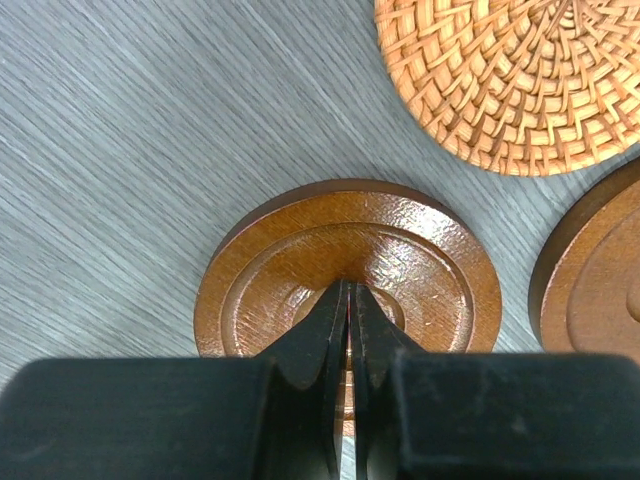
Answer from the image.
The woven rattan coaster located at (562, 70) closer than 48 mm to the lens? Return JSON.
=> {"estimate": false}
camera to the grooved brown wooden coaster located at (432, 271) distance pls
Measure in millimetres. Return JSON.
=> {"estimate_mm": 142}
quick q: point (228, 396) under 21 mm from the cam? Return JSON.
=> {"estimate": false}
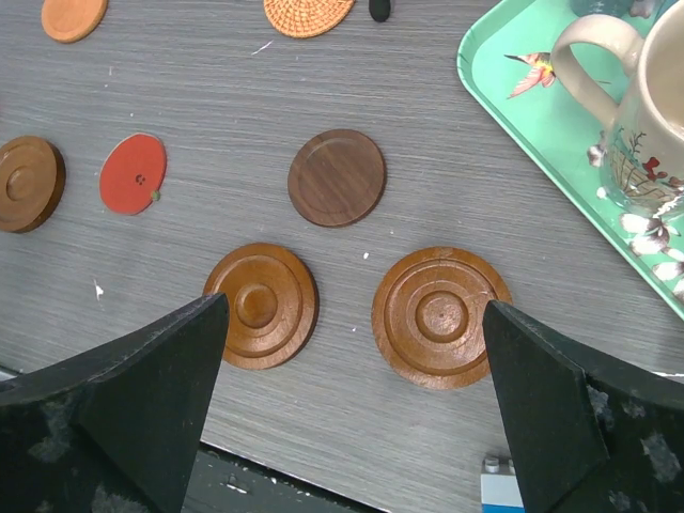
Point (367, 299) closer than 500 mm to the lens? Return JSON.
=> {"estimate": true}
camera to the grooved coaster located at (440, 316) distance pls
Measure in millimetres. Return JSON.
=> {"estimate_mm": 356}
quick q: point (22, 262) under 1000 mm from the cam? Return JSON.
=> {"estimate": true}
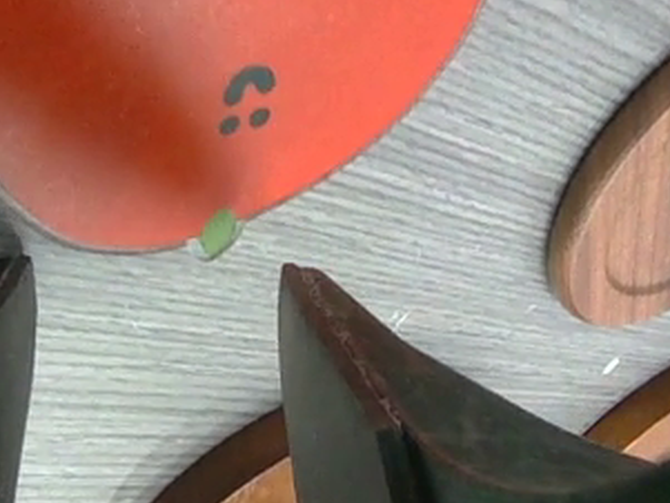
Point (163, 417) closer than 280 mm to the lens? Return JSON.
=> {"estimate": true}
camera to point (45, 176) distance pls
Measure in millimetres. Return JSON.
=> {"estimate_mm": 132}
quick q: point (426, 301) under 370 mm from the cam? Return JSON.
=> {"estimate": true}
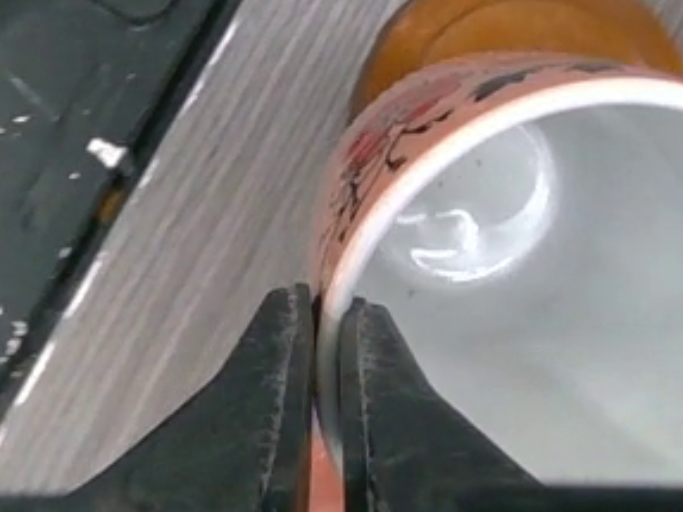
Point (667, 403) closer than 80 mm to the lens? Return JSON.
=> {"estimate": false}
camera to the white-lined pink mug located at (617, 270) distance pls
Measure in millimetres. Return JSON.
=> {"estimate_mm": 190}
quick q: point (508, 286) under 86 mm from the cam? Return JSON.
=> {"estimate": false}
